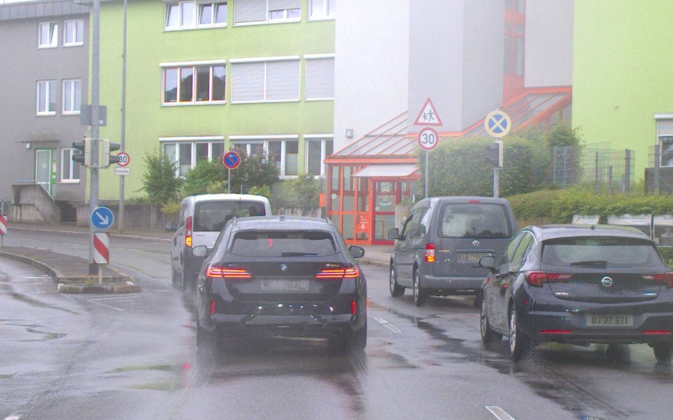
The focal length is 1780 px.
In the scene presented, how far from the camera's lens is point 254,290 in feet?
61.2

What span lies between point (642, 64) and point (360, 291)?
132 ft

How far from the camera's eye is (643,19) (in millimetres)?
57368

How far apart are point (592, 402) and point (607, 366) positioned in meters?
0.41

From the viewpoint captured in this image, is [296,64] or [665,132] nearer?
[665,132]

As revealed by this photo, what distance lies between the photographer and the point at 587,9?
61736mm

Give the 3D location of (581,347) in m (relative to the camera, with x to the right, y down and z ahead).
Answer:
(2.48, 1.38, 17.89)

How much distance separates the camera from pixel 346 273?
61.4ft

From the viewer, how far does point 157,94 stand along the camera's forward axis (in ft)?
256

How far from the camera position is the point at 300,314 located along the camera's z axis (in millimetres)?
18585

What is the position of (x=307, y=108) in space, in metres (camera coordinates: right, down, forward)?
(-1.19, -4.11, 72.76)

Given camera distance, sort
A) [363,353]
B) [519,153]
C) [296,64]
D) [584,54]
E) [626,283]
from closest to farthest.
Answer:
[626,283]
[363,353]
[519,153]
[584,54]
[296,64]

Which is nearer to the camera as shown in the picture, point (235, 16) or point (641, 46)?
point (641, 46)

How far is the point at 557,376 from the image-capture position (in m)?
17.6

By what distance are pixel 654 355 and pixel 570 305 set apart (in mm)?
967

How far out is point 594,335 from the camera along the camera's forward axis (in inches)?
687

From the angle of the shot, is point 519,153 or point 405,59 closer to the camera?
point 519,153

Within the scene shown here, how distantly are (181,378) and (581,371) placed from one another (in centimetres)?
413

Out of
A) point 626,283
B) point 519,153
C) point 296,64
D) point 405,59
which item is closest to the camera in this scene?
point 626,283

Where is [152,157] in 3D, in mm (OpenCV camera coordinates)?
(-8085, -2304, 78141)

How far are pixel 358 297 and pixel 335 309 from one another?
27 centimetres

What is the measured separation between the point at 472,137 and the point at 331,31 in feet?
74.5

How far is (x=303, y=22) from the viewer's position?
7299cm
